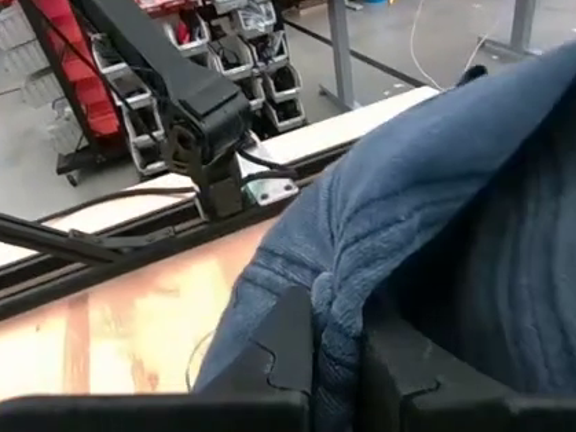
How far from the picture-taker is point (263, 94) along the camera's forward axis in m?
2.118

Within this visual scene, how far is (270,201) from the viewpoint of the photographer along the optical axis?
0.517 meters

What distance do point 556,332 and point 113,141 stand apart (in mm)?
2603

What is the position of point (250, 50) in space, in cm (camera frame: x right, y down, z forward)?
(-16.7, -74.1, 199.2)

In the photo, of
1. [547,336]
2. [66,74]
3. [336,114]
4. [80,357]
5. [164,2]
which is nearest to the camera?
[547,336]

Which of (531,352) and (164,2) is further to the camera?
(164,2)

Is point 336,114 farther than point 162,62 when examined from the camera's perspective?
Yes

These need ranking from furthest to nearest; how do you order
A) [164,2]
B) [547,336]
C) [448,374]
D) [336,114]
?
[336,114]
[164,2]
[547,336]
[448,374]

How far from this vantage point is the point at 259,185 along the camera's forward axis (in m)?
0.543

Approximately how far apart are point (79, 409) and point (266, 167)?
1.767 feet

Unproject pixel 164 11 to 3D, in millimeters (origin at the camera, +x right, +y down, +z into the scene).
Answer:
(-523, -861, 1867)

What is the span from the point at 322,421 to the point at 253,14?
6.727ft

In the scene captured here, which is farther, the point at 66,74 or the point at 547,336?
the point at 66,74

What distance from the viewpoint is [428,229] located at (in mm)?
90

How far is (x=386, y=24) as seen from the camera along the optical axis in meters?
3.774

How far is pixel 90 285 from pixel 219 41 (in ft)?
5.805

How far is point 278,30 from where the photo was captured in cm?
200.6

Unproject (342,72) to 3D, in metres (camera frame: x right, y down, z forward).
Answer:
(0.306, -0.802, 2.495)

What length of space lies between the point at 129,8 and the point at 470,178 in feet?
1.482

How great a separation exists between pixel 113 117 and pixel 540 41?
2.616 m

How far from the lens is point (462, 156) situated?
9.2cm

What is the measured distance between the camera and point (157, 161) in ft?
6.874

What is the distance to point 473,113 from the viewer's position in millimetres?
95
